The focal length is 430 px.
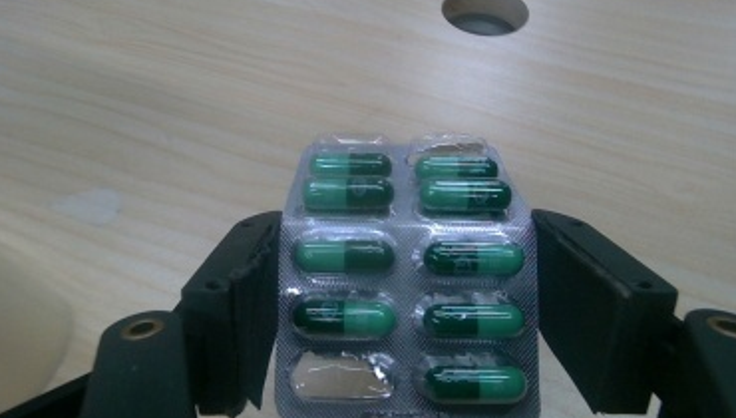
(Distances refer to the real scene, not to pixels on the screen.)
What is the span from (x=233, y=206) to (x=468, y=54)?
0.477ft

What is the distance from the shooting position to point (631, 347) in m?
0.070

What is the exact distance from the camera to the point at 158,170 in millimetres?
191

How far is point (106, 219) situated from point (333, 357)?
14.2cm

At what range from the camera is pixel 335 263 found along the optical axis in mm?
83

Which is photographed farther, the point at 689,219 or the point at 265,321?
the point at 689,219

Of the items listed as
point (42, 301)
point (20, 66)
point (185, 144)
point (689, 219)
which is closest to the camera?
point (42, 301)

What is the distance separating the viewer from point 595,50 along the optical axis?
0.231 m

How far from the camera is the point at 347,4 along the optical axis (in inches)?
10.07

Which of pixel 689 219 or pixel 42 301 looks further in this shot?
pixel 689 219

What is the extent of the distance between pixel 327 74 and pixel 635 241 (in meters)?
0.160

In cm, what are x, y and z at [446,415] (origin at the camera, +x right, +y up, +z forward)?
(1.5, -3.8, 8.0)

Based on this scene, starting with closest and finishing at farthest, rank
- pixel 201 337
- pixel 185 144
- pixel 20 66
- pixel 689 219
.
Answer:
pixel 201 337 → pixel 689 219 → pixel 185 144 → pixel 20 66

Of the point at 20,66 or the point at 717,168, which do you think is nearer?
the point at 717,168

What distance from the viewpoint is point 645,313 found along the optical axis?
0.068 meters

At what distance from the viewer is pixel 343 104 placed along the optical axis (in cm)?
21.1

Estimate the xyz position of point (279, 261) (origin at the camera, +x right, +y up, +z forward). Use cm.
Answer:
(-1.8, -1.1, 8.7)

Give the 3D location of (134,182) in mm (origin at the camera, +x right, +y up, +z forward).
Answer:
(-102, 12, 188)

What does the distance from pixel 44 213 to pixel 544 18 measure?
0.887 ft

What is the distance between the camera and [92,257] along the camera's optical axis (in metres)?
0.168

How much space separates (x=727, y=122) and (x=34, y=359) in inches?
11.64

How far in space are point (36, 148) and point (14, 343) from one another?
0.112 m

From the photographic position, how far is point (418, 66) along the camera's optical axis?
0.226 m
